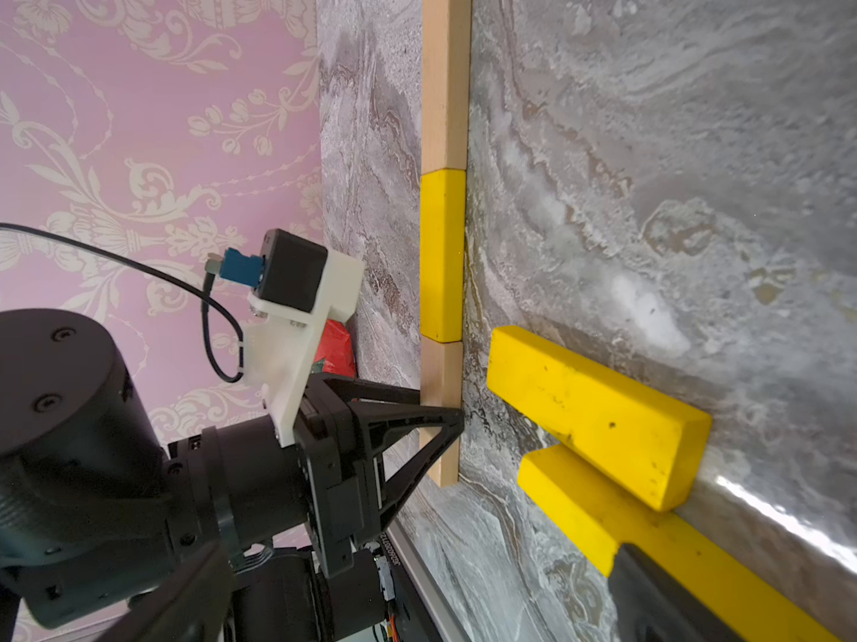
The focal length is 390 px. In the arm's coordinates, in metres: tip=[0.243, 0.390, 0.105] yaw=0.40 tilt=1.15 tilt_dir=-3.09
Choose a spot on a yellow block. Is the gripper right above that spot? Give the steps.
Yellow block: pixel (638, 433)
Going straight down, the gripper lands at: (631, 497)
Gap right in the image ~ 0.001 m
Gap up in the image ~ 0.020 m
Image right, in the arm's axes = (cos(yaw), sin(yaw)) = (cos(0.40), sin(0.40)) = (0.921, 0.389)
Image up, in the arm's axes = (-sin(yaw), cos(yaw)) = (-0.389, 0.921)
Move = gap right * image right + gap up * image up = 0.001 * (0.921, 0.389) + 0.020 * (-0.389, 0.921) = (-0.007, 0.019) m
New position = tip + move = (0.243, 0.390) + (-0.007, 0.019) = (0.236, 0.409) m
Distance to move = sqrt((-0.007)**2 + 0.019**2) = 0.02025 m
Lined up (within 0.02 m)? 0.02025 >= 0.02, so no
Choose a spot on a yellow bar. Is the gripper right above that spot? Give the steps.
Yellow bar: pixel (443, 183)
Going straight down, the gripper lands at: (631, 497)
Gap right in the image ~ -0.119 m
Gap up in the image ~ 0.114 m
Image right, in the arm's axes = (cos(yaw), sin(yaw)) = (cos(0.40), sin(0.40)) = (0.921, 0.389)
Image up, in the arm's axes = (-sin(yaw), cos(yaw)) = (-0.389, 0.921)
Move = gap right * image right + gap up * image up = -0.119 * (0.921, 0.389) + 0.114 * (-0.389, 0.921) = (-0.154, 0.059) m
New position = tip + move = (0.243, 0.390) + (-0.154, 0.059) = (0.089, 0.449) m
Distance to move = sqrt((-0.154)**2 + 0.059**2) = 0.165 m
Lined up (within 0.02 m)? 0.165 >= 0.02, so no
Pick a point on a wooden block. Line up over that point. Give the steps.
Wooden block: pixel (447, 83)
Going straight down, the gripper lands at: (631, 497)
Gap right in the image ~ -0.114 m
Gap up in the image ~ 0.160 m
Image right, in the arm's axes = (cos(yaw), sin(yaw)) = (cos(0.40), sin(0.40)) = (0.921, 0.389)
Image up, in the arm's axes = (-sin(yaw), cos(yaw)) = (-0.389, 0.921)
Move = gap right * image right + gap up * image up = -0.114 * (0.921, 0.389) + 0.160 * (-0.389, 0.921) = (-0.167, 0.103) m
New position = tip + move = (0.243, 0.390) + (-0.167, 0.103) = (0.076, 0.493) m
Distance to move = sqrt((-0.167)**2 + 0.103**2) = 0.196 m
Lined up before the move (within 0.02 m)? 0.196 >= 0.02, so no
